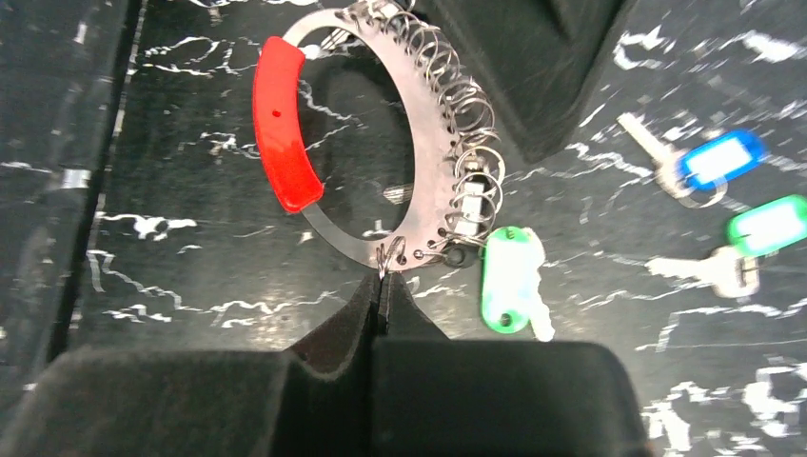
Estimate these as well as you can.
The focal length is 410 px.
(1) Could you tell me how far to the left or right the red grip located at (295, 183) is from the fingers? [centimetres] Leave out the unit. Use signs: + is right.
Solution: -3.4
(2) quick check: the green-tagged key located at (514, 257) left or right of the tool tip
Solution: right
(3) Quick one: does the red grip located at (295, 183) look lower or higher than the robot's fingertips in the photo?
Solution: Higher.
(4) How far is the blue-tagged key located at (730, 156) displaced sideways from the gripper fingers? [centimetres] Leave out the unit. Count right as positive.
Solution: 17.8
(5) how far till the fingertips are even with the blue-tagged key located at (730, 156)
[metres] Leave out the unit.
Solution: 0.081
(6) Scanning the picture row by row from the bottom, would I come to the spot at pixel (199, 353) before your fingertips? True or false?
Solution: True.
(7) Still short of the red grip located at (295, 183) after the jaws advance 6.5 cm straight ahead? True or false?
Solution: False.
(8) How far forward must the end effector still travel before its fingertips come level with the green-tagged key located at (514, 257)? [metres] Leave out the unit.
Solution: 0.032
